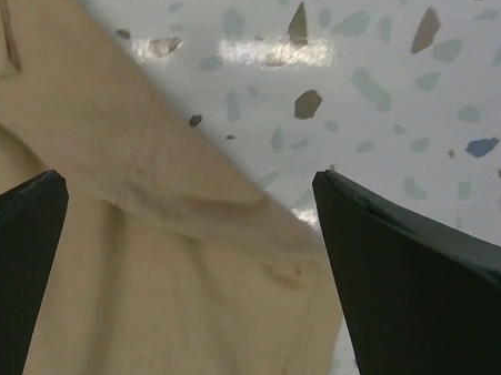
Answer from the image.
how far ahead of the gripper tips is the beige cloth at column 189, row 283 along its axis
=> 0.7 in ahead.
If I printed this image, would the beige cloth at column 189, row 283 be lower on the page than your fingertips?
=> Yes.
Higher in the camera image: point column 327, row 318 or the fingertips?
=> The fingertips are higher in the camera image.
